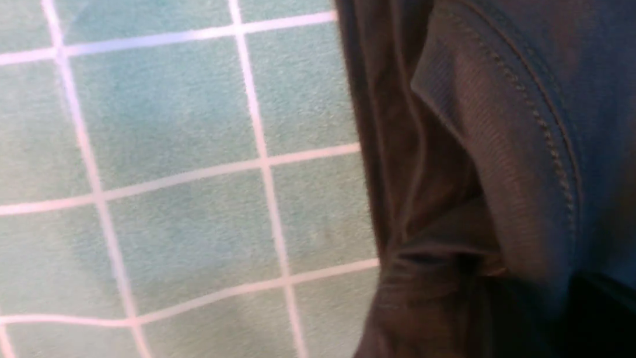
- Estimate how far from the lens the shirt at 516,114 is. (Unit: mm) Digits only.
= 104
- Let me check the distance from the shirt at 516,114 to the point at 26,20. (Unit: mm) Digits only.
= 126
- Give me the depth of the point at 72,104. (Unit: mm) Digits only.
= 150
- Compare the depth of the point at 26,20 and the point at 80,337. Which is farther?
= point at 80,337
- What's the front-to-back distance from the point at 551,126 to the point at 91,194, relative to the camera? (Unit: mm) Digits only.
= 54
